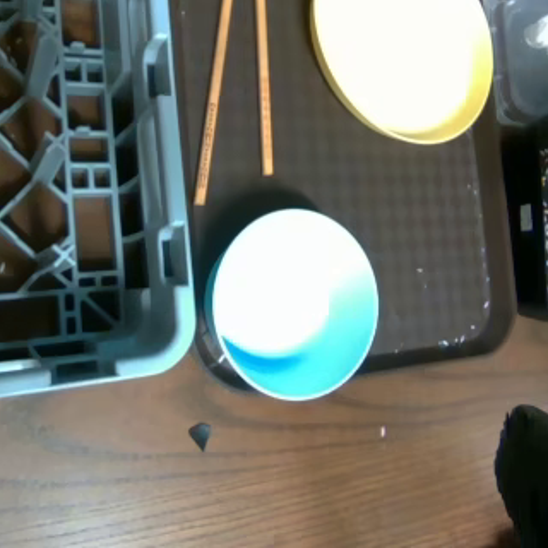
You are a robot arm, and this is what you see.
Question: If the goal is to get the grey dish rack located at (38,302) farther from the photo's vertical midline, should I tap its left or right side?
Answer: right

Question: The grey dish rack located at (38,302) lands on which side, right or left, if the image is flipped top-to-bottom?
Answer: left

